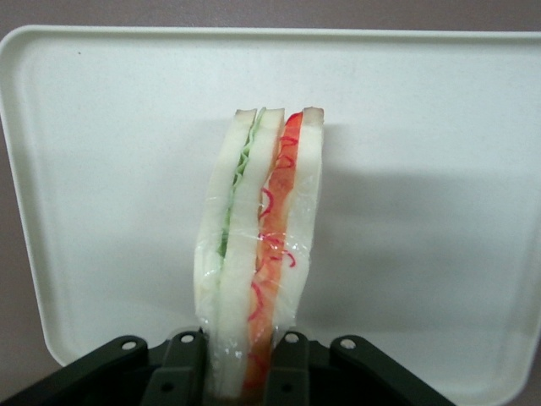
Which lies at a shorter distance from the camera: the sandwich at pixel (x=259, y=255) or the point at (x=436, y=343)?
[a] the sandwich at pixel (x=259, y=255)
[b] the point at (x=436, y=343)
[a] the sandwich at pixel (x=259, y=255)
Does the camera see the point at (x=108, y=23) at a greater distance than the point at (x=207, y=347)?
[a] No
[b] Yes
[b] Yes
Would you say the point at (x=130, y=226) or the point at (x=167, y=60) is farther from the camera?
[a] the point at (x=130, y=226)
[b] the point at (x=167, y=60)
[a] the point at (x=130, y=226)
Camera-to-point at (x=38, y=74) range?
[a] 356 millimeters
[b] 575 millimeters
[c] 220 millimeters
[c] 220 millimeters
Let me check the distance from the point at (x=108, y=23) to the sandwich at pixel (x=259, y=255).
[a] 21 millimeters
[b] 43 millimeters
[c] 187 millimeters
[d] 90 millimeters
[c] 187 millimeters
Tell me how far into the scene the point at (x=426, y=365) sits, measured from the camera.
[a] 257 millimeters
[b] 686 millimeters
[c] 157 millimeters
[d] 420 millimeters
[a] 257 millimeters
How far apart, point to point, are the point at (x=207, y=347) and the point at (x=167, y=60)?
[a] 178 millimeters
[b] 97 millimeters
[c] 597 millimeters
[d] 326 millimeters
[a] 178 millimeters
